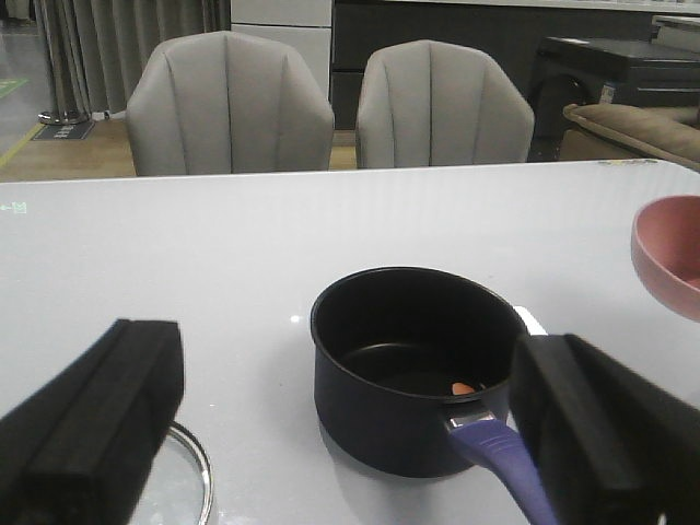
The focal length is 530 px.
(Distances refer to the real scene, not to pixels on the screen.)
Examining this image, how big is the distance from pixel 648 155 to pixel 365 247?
1245 mm

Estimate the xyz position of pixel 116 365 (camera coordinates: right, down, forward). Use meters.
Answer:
(-0.039, 0.021, 0.090)

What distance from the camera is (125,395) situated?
0.273 feet

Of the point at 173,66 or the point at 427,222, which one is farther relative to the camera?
the point at 173,66

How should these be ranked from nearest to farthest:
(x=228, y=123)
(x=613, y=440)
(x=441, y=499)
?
(x=613, y=440) → (x=441, y=499) → (x=228, y=123)

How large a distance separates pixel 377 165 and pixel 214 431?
99.4cm

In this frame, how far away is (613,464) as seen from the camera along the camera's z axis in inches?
2.94

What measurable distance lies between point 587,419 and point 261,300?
20.35 inches

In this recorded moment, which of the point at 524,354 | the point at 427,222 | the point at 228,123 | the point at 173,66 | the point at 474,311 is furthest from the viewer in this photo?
the point at 228,123

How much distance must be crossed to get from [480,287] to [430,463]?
0.148 metres

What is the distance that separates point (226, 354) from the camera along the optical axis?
0.498 meters

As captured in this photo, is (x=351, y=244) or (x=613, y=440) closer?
(x=613, y=440)

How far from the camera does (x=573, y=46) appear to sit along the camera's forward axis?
84.58 inches

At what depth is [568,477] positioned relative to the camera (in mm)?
82

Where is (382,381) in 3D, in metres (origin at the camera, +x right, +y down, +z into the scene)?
(0.028, 0.126, 0.474)

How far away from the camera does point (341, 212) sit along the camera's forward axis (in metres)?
0.791

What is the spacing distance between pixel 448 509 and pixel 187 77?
115.0 centimetres

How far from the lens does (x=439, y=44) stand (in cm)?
143.3

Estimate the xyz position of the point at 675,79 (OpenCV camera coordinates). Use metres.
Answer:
(1.158, -0.567, 1.930)

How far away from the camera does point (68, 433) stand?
0.246ft

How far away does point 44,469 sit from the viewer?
0.225 ft

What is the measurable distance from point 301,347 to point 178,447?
144mm

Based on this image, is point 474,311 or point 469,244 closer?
point 474,311
